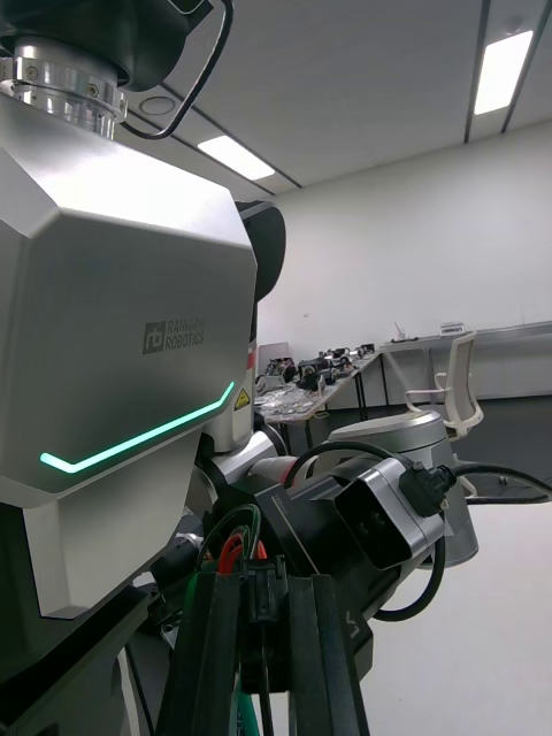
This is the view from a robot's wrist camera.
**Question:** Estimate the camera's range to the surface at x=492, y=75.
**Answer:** From where the picture was taken, the surface at x=492, y=75 is about 124.5 inches away.

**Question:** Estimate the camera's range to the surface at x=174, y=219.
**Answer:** From where the picture was taken, the surface at x=174, y=219 is about 9.1 inches away.

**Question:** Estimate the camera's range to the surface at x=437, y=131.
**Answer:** From where the picture was taken, the surface at x=437, y=131 is about 155.8 inches away.

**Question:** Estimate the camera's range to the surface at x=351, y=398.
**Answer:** From where the picture was taken, the surface at x=351, y=398 is about 185.5 inches away.

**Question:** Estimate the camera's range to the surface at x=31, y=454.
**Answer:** From where the picture was taken, the surface at x=31, y=454 is about 7.0 inches away.

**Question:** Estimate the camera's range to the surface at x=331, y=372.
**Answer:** From where the picture was taken, the surface at x=331, y=372 is about 130.4 inches away.

